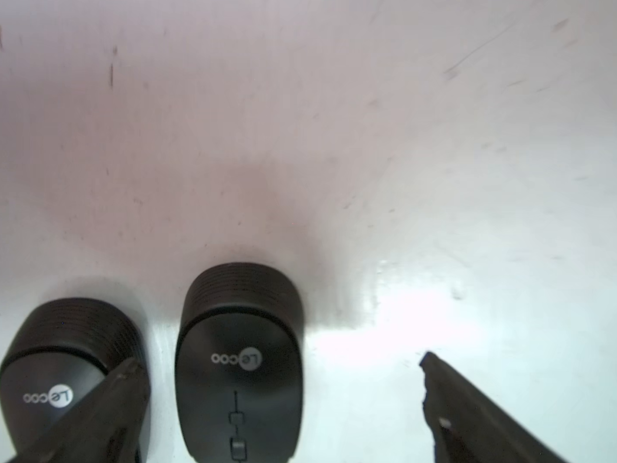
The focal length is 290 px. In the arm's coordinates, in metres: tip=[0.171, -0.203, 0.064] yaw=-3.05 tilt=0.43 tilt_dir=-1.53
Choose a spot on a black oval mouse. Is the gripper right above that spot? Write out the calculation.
Black oval mouse: pixel (239, 375)
Going straight down, the gripper lands at: (279, 337)
Error right in the image ≈ -0.017 m
Error up in the image ≈ -0.014 m
Image right, in the arm's axes = (cos(yaw), sin(yaw)) = (cos(-3.05), sin(-3.05)) = (-0.996, -0.091)
Image up, in the arm's axes = (-sin(yaw), cos(yaw)) = (0.091, -0.996)
Move = error right * image right + error up * image up = -0.017 * (-0.996, -0.091) + (-0.014) * (0.091, -0.996) = (0.016, 0.015) m
New position = tip + move = (0.171, -0.203) + (0.016, 0.015) = (0.187, -0.188) m
Distance to move = sqrt(0.016^2 + 0.015^2) = 0.022 m
Lined up (within 0.02 m)? 0.022 >= 0.02, so no
